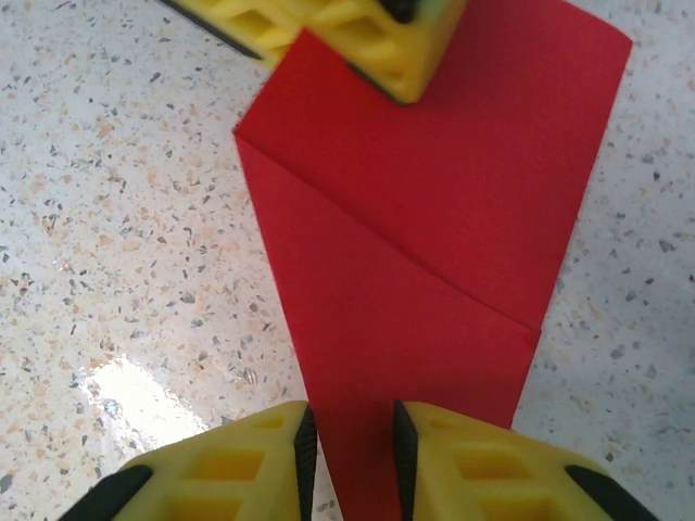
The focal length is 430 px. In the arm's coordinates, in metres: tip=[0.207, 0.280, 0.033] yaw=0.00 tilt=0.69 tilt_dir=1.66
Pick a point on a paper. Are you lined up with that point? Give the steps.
Paper: pixel (434, 217)
Going straight down, the gripper lands at: (361, 412)
Error right in the picture ~ 0.022 m
Error up in the picture ~ 0.053 m
Picture right, in the arm's axes = (cos(yaw), sin(yaw)) = (cos(0.00), sin(0.00)) = (1.000, 0.000)
Picture up, in the arm's axes = (-sin(yaw), cos(yaw)) = (0.000, 1.000)
Move = error right * picture right + error up * picture up = 0.022 * (1.000, 0.000) + 0.053 * (0.000, 1.000) = (0.022, 0.053) m
New position = tip + move = (0.207, 0.280) + (0.022, 0.053) = (0.229, 0.333) m
Length of the move = sqrt(0.022**2 + 0.053**2) = 0.057 m
Lined up (within 0.02 m)? 0.057 >= 0.02, so no
